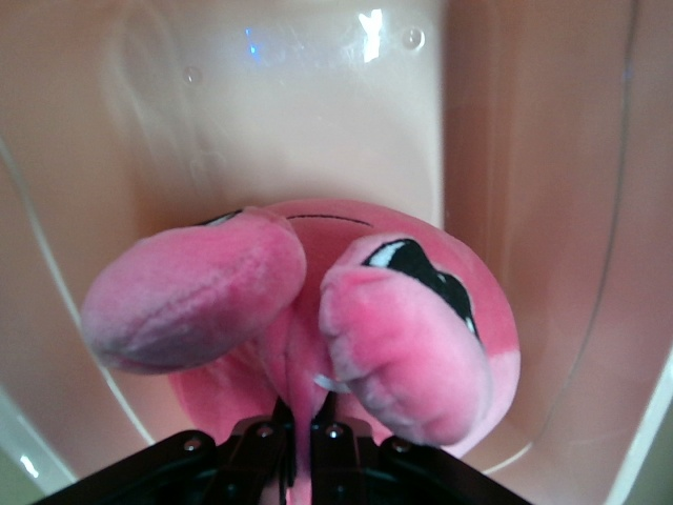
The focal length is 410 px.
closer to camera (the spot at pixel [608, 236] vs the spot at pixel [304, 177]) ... the spot at pixel [608, 236]
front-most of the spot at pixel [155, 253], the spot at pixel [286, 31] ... the spot at pixel [155, 253]
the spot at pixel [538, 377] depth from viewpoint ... 24 cm
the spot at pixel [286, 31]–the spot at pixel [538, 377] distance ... 24 cm
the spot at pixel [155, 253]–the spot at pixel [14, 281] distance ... 5 cm
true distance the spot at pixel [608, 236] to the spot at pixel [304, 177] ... 16 cm
